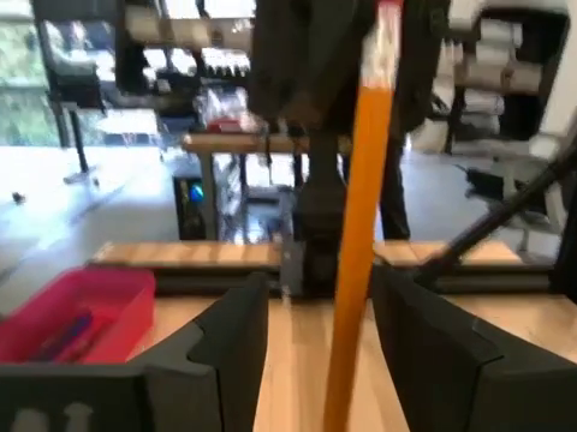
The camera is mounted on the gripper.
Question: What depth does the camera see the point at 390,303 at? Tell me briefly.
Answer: The camera depth at the point at 390,303 is 3.6 inches.

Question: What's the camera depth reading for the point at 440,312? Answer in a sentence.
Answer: Judging by eye, the point at 440,312 is 3.0 inches from the camera.

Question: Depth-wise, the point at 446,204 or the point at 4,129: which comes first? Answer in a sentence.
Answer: Looking at the point at 446,204 and the point at 4,129, what sits nearer the lens is the point at 446,204.

